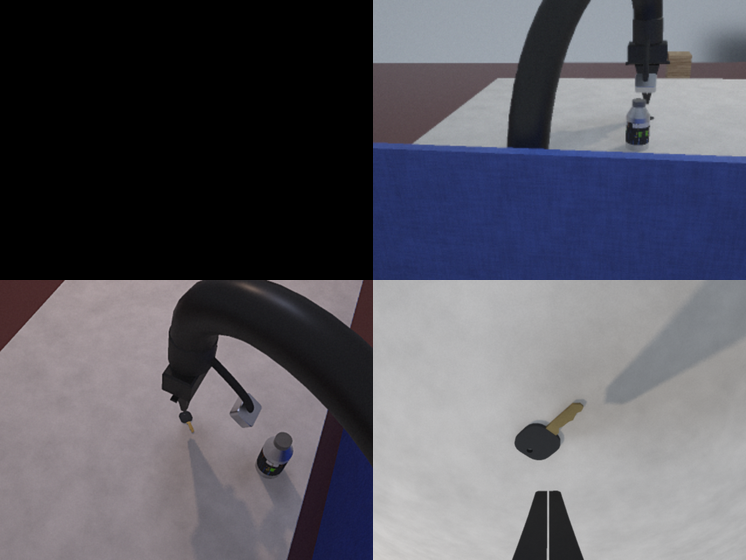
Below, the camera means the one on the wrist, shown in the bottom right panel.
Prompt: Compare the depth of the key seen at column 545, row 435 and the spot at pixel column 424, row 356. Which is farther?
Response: the key seen at column 545, row 435

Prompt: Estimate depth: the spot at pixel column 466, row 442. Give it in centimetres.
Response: 16.0 centimetres

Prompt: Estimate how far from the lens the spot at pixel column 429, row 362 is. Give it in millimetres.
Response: 124 millimetres

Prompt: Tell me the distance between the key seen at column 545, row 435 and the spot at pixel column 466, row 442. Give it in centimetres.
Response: 5.5 centimetres

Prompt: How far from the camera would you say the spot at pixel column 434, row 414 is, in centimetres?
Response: 14.6 centimetres

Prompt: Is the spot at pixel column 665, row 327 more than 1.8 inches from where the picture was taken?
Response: yes

